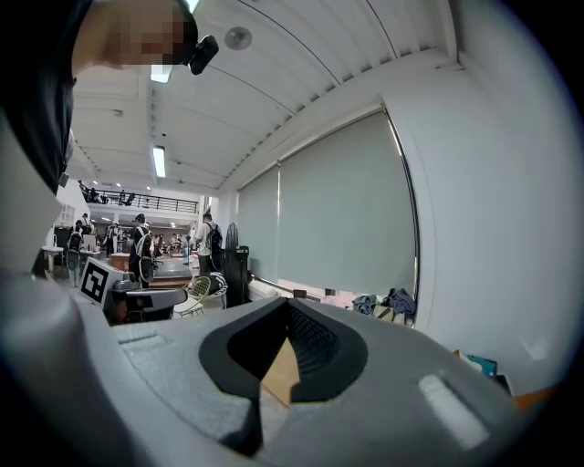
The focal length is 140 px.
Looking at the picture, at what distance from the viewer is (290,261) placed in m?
1.948

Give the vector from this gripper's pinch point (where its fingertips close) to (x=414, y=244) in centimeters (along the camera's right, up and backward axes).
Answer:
(104.8, -6.8, -82.6)

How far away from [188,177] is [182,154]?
1.050 metres

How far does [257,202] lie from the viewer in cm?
266.3

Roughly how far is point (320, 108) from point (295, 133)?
477 mm

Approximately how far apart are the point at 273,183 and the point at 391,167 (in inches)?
70.79

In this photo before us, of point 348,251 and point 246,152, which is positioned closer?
point 348,251

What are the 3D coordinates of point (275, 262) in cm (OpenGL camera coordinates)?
(-25.9, -51.4, -219.7)

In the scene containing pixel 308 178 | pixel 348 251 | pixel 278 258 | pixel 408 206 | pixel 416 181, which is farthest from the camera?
pixel 278 258

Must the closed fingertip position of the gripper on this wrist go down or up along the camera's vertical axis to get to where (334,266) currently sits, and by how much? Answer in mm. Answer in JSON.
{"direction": "down", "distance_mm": 350}

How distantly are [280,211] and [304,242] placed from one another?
2.224ft

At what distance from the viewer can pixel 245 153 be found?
2449mm

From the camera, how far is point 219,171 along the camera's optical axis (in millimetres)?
3041

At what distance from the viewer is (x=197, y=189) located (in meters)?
3.506

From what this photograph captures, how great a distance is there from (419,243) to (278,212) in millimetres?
1840

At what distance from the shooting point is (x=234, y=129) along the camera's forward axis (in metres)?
1.798

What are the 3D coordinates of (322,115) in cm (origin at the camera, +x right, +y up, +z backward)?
(37.2, 136.4, -133.4)

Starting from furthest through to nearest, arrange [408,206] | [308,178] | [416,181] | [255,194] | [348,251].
[255,194]
[308,178]
[348,251]
[408,206]
[416,181]

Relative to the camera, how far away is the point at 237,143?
7.000 feet

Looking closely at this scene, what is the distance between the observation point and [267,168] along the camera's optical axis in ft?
7.966

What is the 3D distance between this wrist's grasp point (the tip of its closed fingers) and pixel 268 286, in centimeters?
234.6

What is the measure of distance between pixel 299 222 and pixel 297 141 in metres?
1.169

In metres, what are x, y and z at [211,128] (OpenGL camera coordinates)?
(-1.234, 1.586, -1.670)

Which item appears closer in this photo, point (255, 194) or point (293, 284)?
point (293, 284)

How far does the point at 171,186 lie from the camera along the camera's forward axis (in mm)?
2975

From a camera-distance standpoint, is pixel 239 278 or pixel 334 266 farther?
pixel 239 278

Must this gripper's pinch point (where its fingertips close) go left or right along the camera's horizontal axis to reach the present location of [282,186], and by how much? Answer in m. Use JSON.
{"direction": "left", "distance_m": 0.132}
